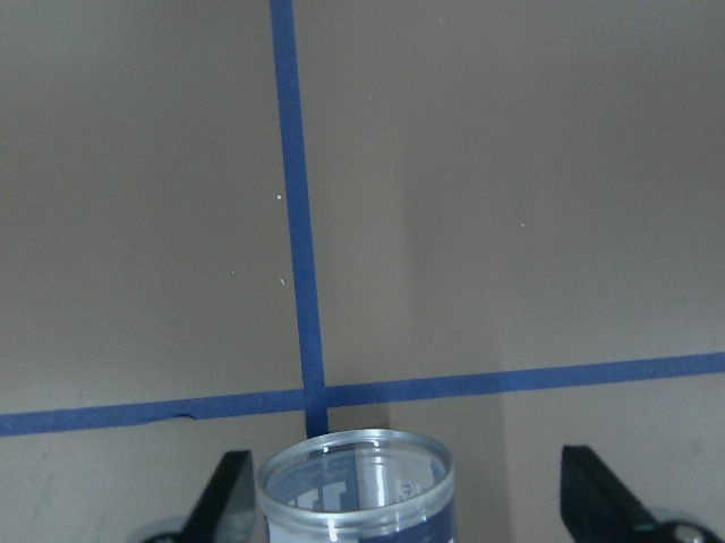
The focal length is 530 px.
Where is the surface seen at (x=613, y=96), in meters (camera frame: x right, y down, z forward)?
(0.118, -0.084, 0.249)

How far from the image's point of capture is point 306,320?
0.243m

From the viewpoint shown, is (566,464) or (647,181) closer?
(566,464)

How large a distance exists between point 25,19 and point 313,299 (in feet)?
0.589

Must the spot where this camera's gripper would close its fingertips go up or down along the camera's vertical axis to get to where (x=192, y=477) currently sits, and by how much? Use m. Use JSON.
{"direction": "down", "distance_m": 0.037}

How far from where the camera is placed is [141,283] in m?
0.239

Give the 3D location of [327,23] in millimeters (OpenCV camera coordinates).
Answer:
(-17, -115, 241)

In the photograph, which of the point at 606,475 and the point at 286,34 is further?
the point at 286,34

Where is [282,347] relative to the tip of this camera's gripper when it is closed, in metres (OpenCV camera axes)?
(-0.050, -0.023, 0.083)

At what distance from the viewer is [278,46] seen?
240 mm

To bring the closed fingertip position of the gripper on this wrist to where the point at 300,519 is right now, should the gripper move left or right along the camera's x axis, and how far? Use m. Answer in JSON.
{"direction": "left", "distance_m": 0.035}

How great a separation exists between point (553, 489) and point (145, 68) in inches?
10.76

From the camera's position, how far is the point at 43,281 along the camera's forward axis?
23.7cm

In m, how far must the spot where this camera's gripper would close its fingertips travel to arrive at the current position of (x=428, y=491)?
0.051

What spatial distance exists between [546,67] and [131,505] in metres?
0.280

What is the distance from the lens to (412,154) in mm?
244

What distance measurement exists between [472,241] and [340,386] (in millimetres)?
92

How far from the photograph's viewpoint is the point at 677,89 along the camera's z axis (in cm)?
25.0

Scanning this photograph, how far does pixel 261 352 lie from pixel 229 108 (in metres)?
0.113

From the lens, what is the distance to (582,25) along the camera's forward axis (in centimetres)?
24.7

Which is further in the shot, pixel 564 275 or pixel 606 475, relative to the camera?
pixel 564 275

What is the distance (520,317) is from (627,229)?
0.067m

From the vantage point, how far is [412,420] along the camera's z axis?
24.7 centimetres

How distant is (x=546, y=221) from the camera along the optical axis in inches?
9.79

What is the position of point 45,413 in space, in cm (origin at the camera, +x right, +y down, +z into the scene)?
(-14.4, 6.4, 23.8)
